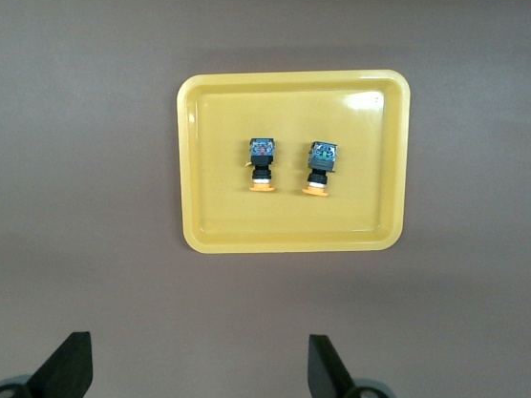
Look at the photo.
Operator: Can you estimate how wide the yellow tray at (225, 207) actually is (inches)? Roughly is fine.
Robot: 13 in
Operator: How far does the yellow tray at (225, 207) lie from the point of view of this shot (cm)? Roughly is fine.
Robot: 58 cm
